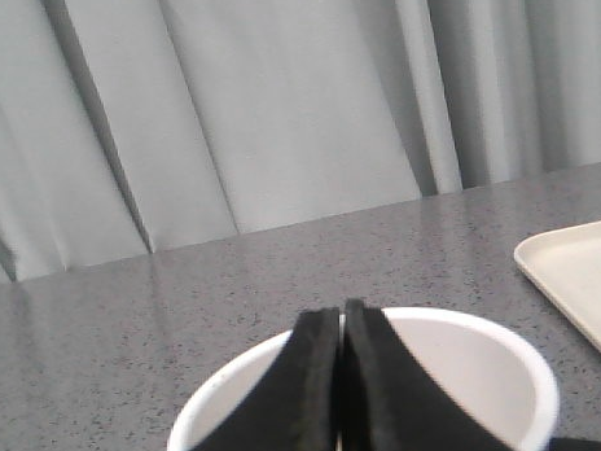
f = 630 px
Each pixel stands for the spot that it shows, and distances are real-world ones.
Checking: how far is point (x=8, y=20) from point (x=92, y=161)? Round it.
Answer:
14 cm
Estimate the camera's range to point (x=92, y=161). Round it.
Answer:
62 cm
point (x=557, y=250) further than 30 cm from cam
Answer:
Yes
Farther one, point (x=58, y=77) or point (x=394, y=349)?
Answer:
Point (x=58, y=77)
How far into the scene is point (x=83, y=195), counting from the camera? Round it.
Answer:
63 cm
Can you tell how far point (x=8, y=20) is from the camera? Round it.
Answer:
58 cm
